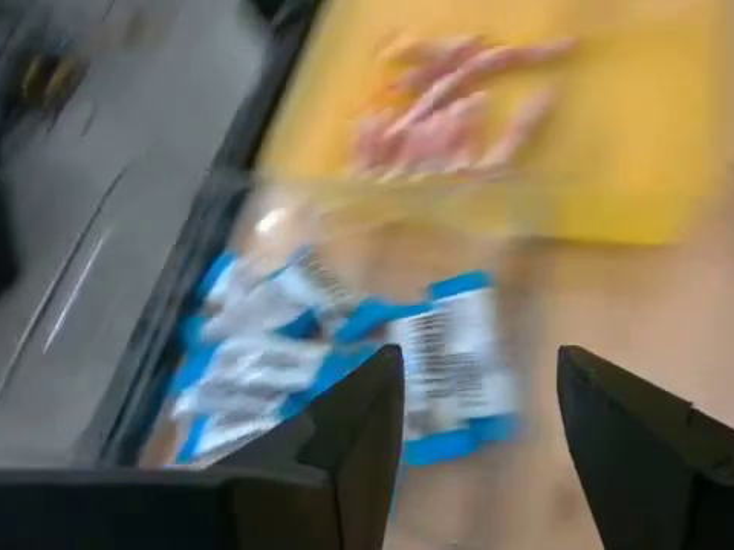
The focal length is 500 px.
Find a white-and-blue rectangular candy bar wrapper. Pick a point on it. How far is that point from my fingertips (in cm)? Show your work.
Where the fingertips would meet: pixel (483, 366), depth ≈ 11.0 cm
White-and-blue rectangular candy bar wrapper: pixel (461, 295), depth ≈ 28.2 cm
Forward = object depth − fingertip depth = 28.2 − 11.0 = 17.2 cm
Right of the fingertips ≈ 0.3 cm
Down from the fingertips ≈ -1.0 cm
Straight-line distance = √(forward² + right² + down²) = √(17.2² + 0.3² + (-1.0)²) = 17.2 cm
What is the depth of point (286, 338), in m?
0.295
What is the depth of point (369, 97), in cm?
37.5
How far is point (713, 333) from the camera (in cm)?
24.6
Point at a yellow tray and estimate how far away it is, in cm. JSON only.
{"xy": [621, 162], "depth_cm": 29.5}
